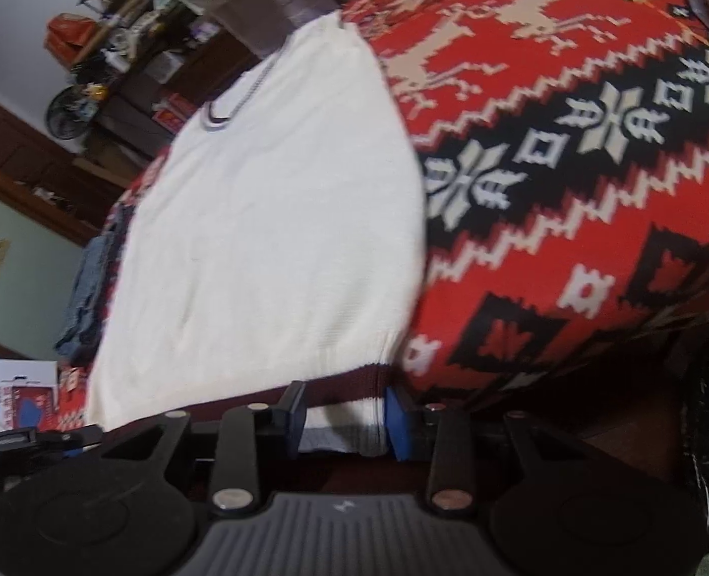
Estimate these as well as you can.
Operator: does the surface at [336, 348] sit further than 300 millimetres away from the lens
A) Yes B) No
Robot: B
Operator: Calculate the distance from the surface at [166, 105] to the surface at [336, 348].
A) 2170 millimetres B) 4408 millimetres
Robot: A
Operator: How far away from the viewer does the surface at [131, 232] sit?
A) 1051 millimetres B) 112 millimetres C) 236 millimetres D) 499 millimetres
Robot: D
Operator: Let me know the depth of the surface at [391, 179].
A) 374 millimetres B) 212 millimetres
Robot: B
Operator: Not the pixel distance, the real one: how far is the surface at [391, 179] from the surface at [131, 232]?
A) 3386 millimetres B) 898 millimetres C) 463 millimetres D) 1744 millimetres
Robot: C
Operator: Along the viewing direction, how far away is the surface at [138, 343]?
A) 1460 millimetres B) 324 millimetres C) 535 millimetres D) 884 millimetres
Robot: B
